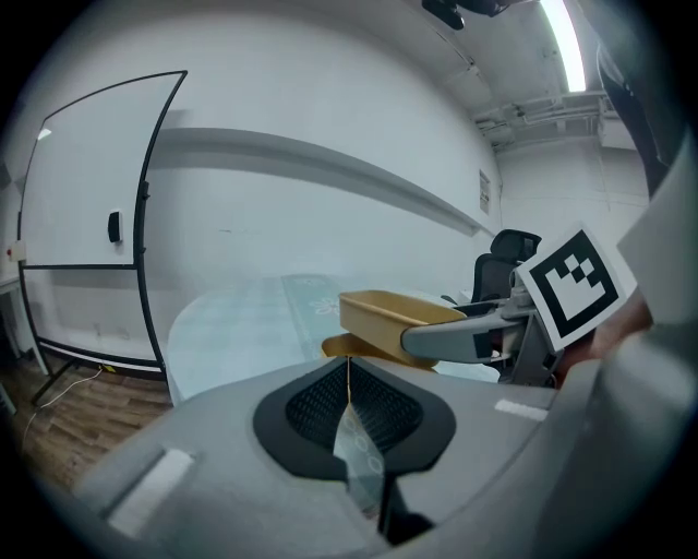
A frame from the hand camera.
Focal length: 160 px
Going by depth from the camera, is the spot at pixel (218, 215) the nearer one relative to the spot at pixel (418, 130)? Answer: yes
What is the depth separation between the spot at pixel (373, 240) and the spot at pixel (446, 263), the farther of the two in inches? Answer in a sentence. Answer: The spot at pixel (446, 263) sits deeper in the scene than the spot at pixel (373, 240), by 20.4 in.
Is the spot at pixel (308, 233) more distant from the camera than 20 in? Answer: yes
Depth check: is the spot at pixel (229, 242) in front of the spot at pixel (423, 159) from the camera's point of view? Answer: yes
